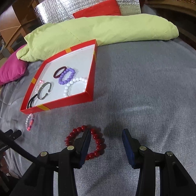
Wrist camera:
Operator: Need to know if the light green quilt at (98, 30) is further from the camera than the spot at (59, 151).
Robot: Yes
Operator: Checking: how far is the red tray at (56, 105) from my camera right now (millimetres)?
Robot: Approximately 196 millimetres
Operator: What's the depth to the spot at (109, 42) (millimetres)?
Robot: Approximately 308 millimetres
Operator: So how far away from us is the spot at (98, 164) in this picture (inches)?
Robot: Approximately 4.5 inches
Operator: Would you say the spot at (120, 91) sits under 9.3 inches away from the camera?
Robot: Yes
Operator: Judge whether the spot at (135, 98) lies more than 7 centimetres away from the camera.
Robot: Yes
